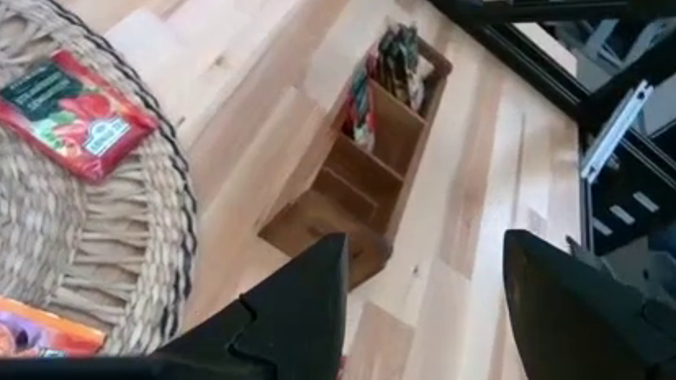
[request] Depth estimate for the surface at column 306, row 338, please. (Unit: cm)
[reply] ~7.2 cm
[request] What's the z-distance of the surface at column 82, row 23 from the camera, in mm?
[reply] ~378 mm
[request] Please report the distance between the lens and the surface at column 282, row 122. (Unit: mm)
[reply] ~439 mm
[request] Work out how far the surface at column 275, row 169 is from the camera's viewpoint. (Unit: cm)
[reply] ~41.0 cm
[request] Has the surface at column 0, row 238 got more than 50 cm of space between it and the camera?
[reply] no
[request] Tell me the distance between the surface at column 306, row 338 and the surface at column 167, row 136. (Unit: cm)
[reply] ~32.2 cm
